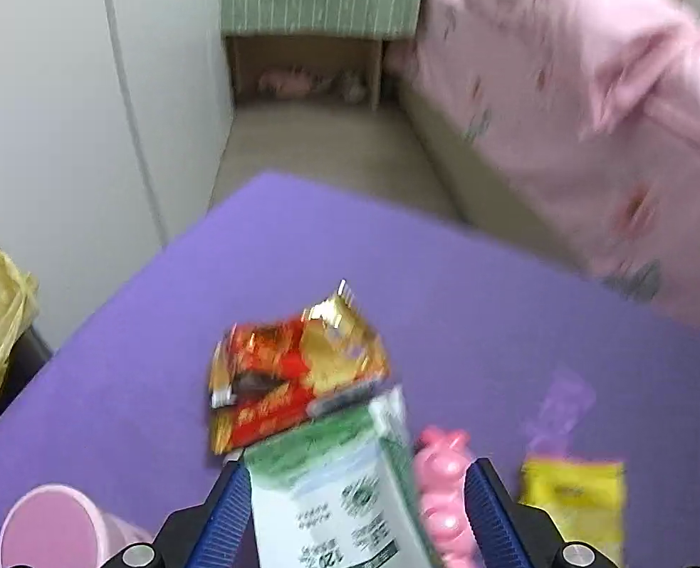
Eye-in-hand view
Between the pink cup at [48, 533] and the pink toy at [445, 492], the distance is 150 millimetres.
The segment joining point [483, 300] and the yellow packet at [570, 500] has a length of 136 millimetres.
From the lens, the red-gold wrapper at [293, 366] is about 197 millimetres away.
The distance of point [223, 252] from the red-gold wrapper at [293, 366] is about 132 millimetres.
With the pink cup at [48, 533] set to zero depth, the pink toy at [445, 492] sits at 55 millimetres.
